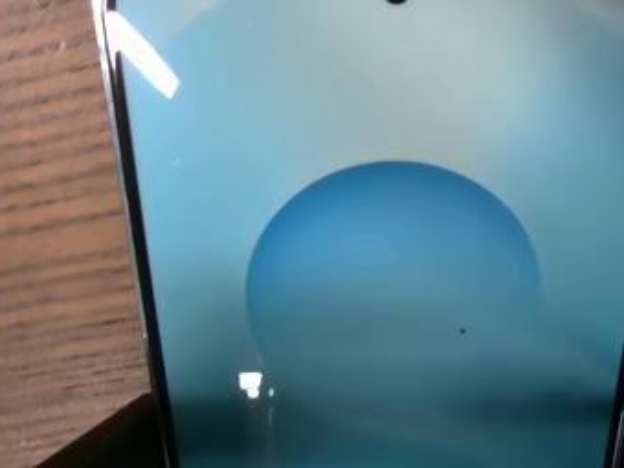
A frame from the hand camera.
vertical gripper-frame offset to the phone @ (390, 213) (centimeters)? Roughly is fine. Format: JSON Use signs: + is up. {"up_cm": 4}
